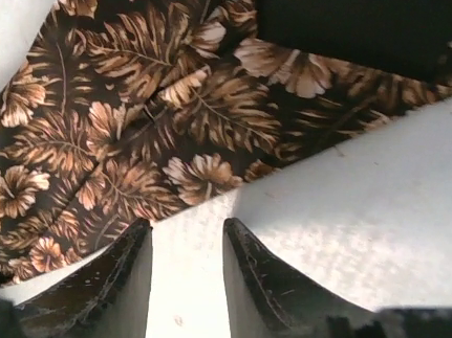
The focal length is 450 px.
forward gap from fingertips along the gripper's pointing direction to the fabric @ (156, 107) ... 17 mm
lateral move to align with the fabric @ (156, 107) ... 8 mm to the left
